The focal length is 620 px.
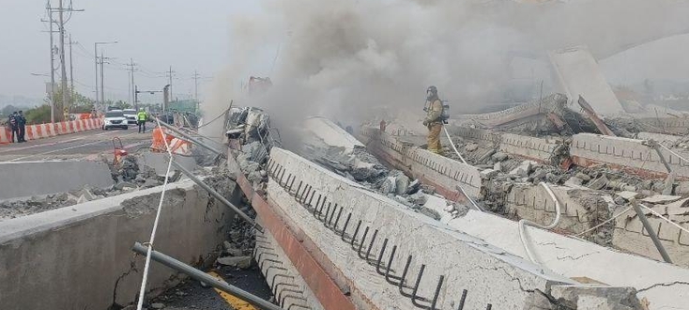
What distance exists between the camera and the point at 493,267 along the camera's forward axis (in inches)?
89.4

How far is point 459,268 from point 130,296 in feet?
10.0

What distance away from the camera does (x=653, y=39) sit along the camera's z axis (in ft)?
127

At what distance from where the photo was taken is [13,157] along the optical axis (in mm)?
16323

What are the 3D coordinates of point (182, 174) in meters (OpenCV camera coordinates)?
(-2.00, 0.23, 7.85)

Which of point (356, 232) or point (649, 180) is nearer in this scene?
point (356, 232)

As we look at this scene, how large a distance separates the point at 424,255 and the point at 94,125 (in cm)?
4045

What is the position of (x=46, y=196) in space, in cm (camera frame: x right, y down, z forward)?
(-376, 52, 810)

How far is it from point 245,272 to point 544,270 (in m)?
4.19

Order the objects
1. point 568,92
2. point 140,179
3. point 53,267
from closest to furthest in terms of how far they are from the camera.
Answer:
point 53,267 < point 140,179 < point 568,92

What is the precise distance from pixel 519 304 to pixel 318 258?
2.22m

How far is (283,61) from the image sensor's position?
17.2 metres

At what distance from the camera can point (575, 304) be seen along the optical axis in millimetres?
1953

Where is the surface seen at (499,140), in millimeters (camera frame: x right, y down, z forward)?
(4076, -383, 16016)

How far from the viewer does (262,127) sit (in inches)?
342

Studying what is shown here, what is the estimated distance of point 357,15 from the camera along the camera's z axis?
17278mm

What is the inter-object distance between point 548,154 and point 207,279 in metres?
11.7

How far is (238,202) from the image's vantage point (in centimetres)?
714

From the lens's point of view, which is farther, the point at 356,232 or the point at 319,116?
the point at 319,116

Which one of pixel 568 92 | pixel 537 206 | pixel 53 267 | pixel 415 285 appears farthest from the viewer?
pixel 568 92

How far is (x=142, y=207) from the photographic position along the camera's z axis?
4903 mm

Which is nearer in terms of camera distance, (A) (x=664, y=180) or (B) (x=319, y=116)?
(A) (x=664, y=180)

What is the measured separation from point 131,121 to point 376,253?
4136cm
